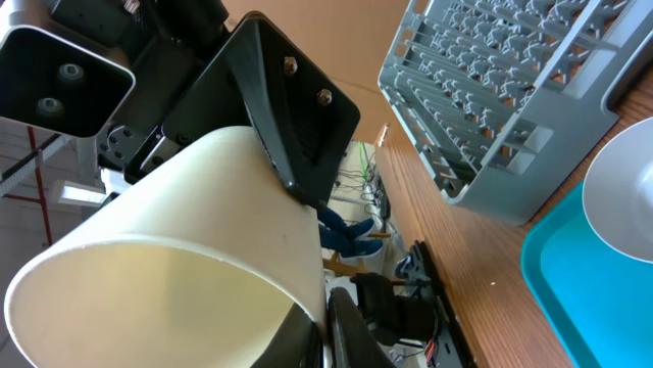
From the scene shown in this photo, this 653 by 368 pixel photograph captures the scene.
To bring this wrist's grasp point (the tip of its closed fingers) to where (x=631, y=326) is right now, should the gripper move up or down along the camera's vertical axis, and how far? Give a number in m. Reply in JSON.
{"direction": "down", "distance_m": 0.091}

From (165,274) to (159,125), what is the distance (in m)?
0.083

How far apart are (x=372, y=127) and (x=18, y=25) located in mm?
903

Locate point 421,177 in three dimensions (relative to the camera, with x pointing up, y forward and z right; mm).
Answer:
(11, 688, 204)

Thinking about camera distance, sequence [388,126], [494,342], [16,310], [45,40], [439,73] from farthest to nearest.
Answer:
[388,126] > [439,73] > [494,342] > [45,40] > [16,310]

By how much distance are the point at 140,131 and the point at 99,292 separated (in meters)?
0.105

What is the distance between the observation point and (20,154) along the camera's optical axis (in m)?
2.960

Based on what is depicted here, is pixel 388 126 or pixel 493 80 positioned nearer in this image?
pixel 493 80

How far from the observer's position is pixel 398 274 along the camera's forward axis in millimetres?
634

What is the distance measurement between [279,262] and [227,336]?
0.065 meters

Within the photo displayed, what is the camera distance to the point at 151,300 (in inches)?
4.39

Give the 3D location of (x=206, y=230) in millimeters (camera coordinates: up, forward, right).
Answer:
(-10, 68, -24)

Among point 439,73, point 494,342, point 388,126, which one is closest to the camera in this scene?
point 494,342

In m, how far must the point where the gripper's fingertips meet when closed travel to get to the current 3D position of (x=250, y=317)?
0.042

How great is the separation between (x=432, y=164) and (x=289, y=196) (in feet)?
1.355

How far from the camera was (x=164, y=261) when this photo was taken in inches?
4.58

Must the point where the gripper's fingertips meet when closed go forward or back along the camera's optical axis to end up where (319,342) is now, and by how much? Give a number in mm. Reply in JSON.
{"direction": "back", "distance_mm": 22}

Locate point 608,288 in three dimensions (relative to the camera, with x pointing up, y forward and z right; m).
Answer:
(-0.100, 0.311, 0.270)

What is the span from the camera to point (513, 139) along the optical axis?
1.156 ft

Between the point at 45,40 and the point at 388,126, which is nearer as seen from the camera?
the point at 45,40

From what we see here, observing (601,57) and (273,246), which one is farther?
(601,57)

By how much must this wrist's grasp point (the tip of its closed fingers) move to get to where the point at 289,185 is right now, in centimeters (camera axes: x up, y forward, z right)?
(3.4, 0.2, -1.0)

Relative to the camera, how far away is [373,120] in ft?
3.138

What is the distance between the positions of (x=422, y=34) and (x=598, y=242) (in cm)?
56.9

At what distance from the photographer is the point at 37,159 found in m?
2.968

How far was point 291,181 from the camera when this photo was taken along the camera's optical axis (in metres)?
0.097

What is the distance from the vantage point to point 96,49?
12.9 cm
